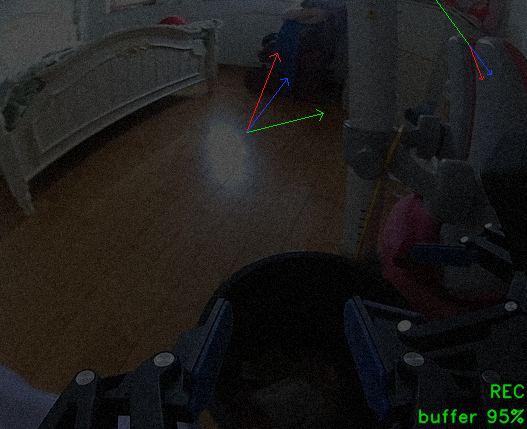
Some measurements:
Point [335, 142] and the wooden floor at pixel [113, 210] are one hundred twenty-nine centimetres apart.
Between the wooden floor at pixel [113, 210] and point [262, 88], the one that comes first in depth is the wooden floor at pixel [113, 210].
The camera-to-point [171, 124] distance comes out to one hundred sixty-seven centimetres.
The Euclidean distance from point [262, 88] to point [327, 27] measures seventy-eight centimetres.
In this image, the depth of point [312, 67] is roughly two hundred five centimetres.
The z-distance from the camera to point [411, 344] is eleven centimetres.
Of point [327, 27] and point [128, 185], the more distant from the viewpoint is point [327, 27].
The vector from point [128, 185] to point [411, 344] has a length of one hundred twenty-six centimetres.
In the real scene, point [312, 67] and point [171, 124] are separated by one hundred twenty-three centimetres, point to point.
